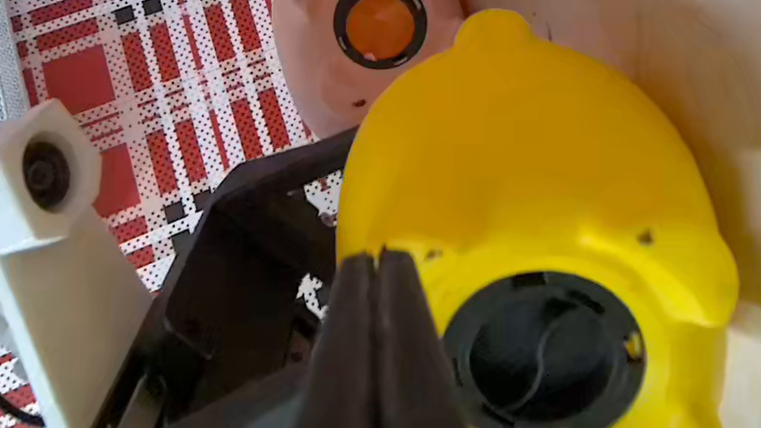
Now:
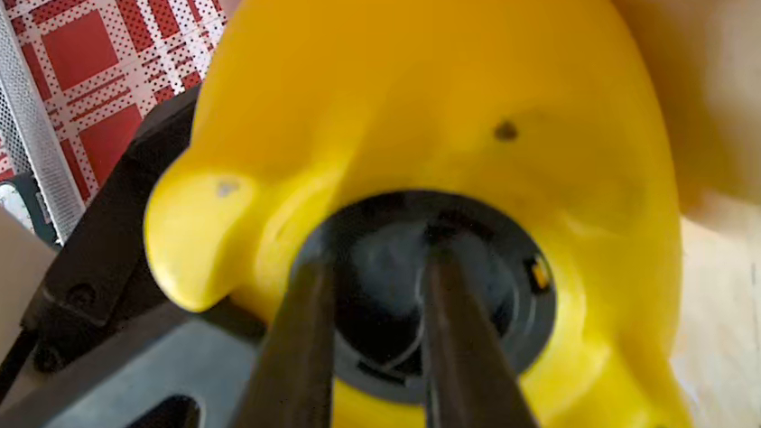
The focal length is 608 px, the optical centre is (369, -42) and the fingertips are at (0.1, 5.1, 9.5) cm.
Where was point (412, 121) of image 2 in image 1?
[561, 219]
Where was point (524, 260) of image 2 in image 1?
[623, 335]
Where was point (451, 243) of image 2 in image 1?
[574, 315]
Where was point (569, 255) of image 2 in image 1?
[662, 336]
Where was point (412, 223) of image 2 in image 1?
[540, 296]
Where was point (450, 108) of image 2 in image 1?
[589, 216]
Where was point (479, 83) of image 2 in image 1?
[617, 197]
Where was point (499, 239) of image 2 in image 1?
[608, 317]
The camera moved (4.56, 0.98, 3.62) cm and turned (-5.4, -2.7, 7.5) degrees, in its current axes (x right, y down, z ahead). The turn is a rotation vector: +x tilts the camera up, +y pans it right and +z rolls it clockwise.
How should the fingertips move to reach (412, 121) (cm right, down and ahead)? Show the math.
Match in image 1: (561, 219)
Lens distortion: small
Corrected for the turn = (561, 219) rotated by (5.4, 2.7, -7.5) degrees = (614, 129)
Disparity in x = 614 − 412 = 202 px
Pixels from centre = 614 − 369 = 245 px
Depth = (focal length × move right − pixels from centre × move ahead) / disparity = (608 × 4.56 − 245 × 3.62) / 202 = (2772.48 − 886.9) / 202 = 1885.58 / 202 = 9.3 cm
Right of the camera ≈ 0.6 cm
Down from the camera ≈ 2.3 cm
Offset = (right, down, depth) − fingertips = (0.6, 2.3, 9.3) − (0.1, 5.1, 9.5) = (0.5, -2.8, -0.2) cm
Between the fingers? no
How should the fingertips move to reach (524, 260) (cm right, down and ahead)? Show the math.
Match in image 1: (623, 335)
Lens distortion: small
Corrected for the turn = (623, 335) rotated by (5.4, 2.7, -7.5) degrees = (686, 231)
Disparity in x = 686 − 524 = 162 px
Pixels from centre = 686 − 369 = 317 px
Depth = (focal length × move right − pixels from centre × move ahead) / disparity = (608 × 4.56 − 317 × 3.62) / 162 = (2772.48 − 1147.54) / 162 = 1624.94 / 162 = 10.0 cm
Right of the camera ≈ 2.5 cm
Down from the camera ≈ 4.6 cm
Offset = (right, down, depth) − fingertips = (2.5, 4.6, 10.0) − (0.1, 5.1, 9.5) = (2.4, -0.5, 0.5) cm
Between the fingers? maybe
